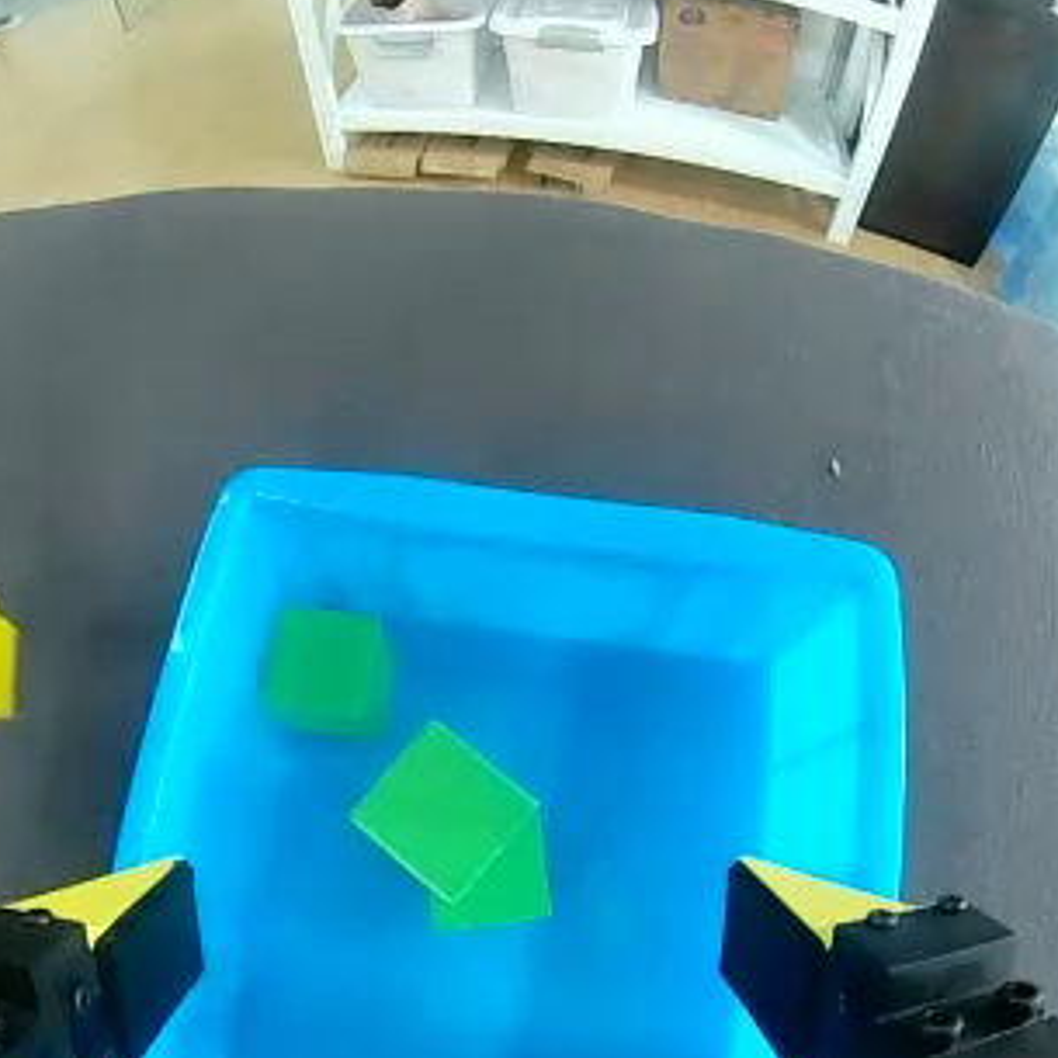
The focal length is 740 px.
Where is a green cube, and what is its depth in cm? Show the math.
Location: (331, 681)
Endpoints: (321, 734), (339, 610)
Apparent size = √((339 − 321)² + (734 − 610)²) = 125 px
Actual size ≈ 3.6 cm
Distance from the camera = focal length × actual size / apparent size = 740 × 3.6 / 125 = 21.3 cm
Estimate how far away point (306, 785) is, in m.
0.212
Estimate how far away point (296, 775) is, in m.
0.213
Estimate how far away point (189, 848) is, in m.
0.167
